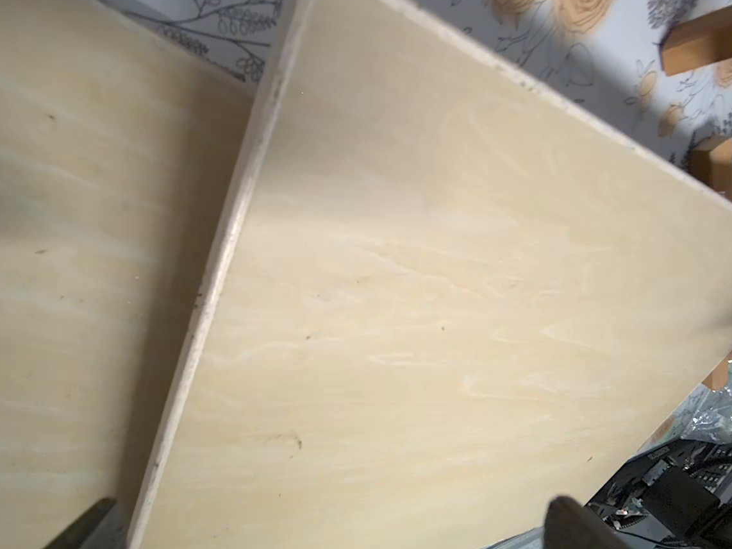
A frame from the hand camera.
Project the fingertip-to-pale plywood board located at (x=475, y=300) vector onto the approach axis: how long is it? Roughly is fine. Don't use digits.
eight centimetres
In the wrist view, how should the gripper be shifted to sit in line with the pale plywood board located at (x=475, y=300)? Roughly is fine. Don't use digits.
six centimetres right, zero centimetres up
